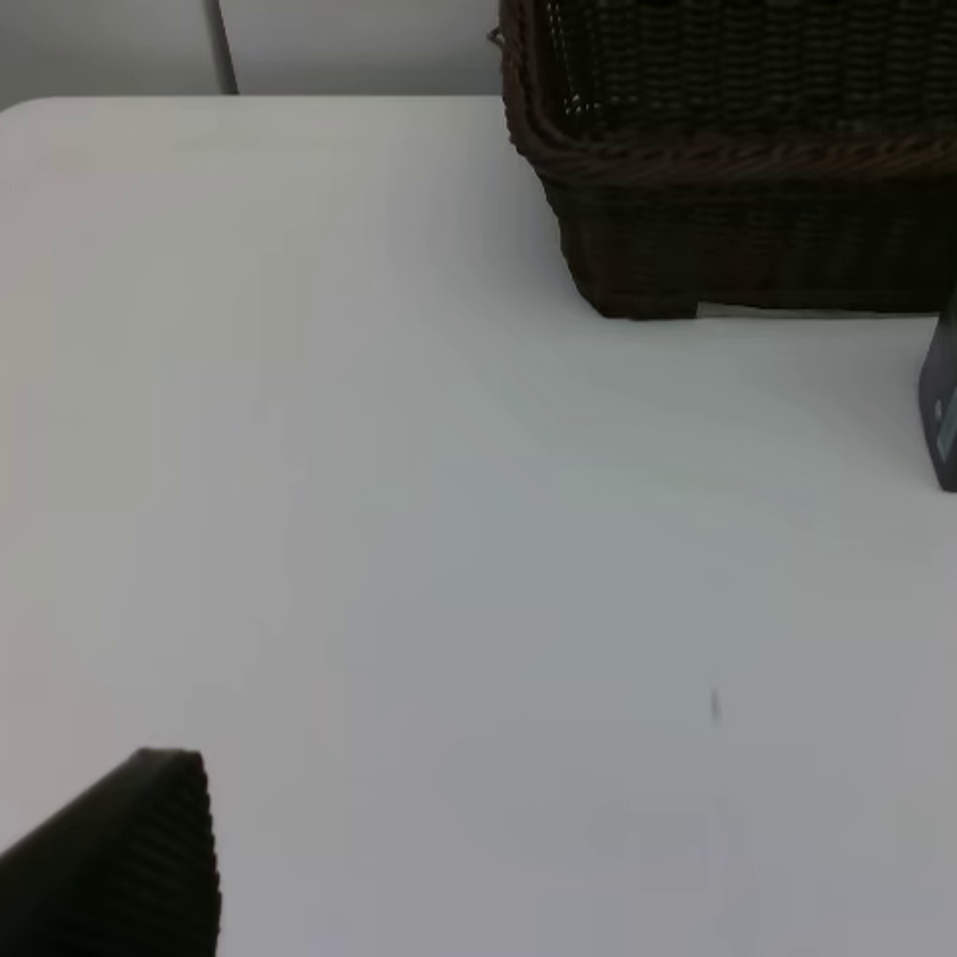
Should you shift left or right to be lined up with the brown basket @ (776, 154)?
right
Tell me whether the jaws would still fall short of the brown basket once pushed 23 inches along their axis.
No
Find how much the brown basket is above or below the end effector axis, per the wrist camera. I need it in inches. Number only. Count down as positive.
-0.5
